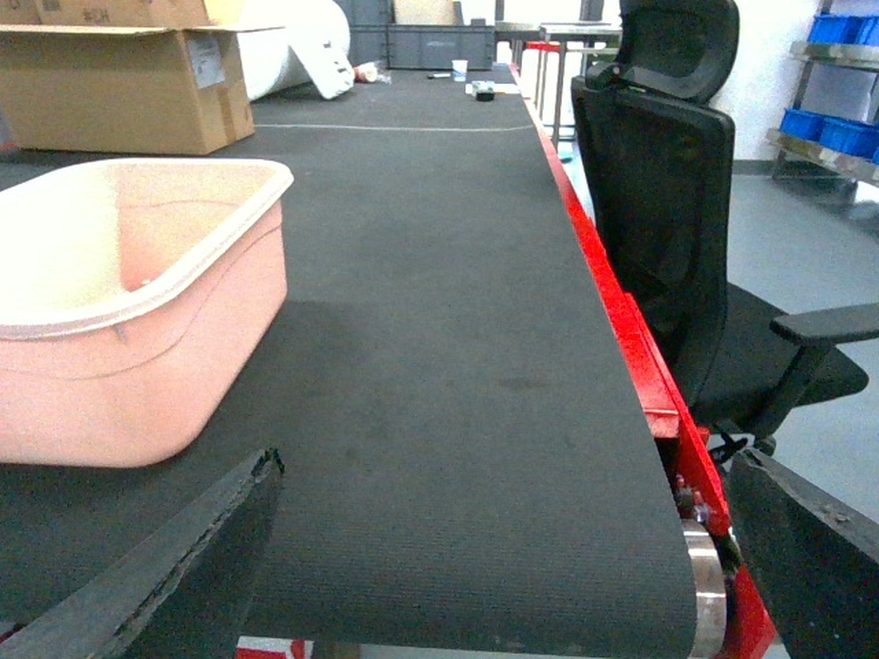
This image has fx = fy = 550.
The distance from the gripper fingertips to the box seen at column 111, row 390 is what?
12.2 inches.
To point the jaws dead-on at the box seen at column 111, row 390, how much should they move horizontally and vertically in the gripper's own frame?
Left 8.4 inches / down 4.7 inches.
